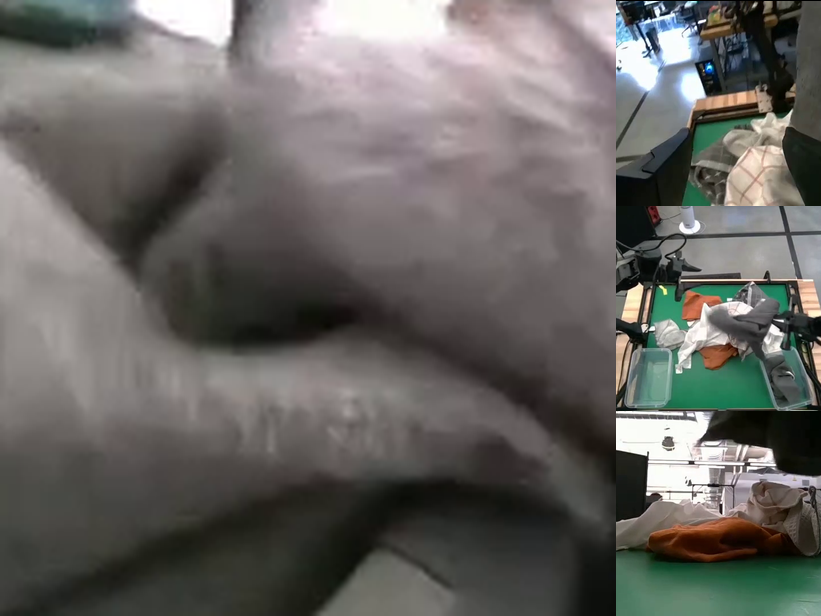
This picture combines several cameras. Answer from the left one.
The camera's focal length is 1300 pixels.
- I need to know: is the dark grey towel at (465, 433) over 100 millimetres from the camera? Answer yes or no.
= no
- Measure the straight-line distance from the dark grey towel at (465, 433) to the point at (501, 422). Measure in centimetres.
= 0.3
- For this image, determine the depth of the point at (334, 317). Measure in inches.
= 3.8
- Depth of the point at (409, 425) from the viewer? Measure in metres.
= 0.087
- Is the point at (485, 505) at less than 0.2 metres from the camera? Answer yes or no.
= yes
